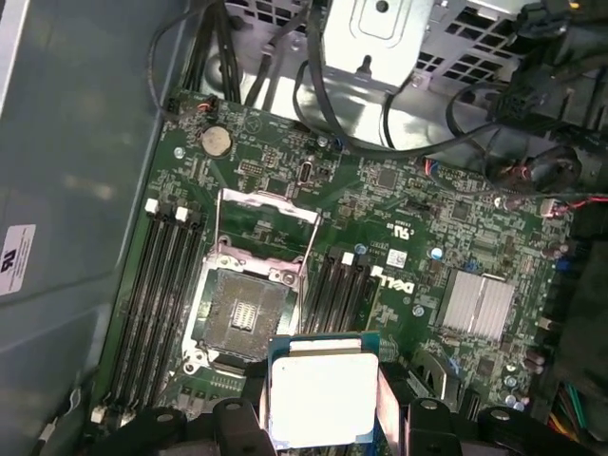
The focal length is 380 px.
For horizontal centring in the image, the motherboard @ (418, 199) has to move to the left.
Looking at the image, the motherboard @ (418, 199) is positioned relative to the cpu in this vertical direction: up.
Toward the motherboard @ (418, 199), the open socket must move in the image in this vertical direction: up.
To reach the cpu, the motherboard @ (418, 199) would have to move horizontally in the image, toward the left.
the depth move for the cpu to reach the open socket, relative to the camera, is farther
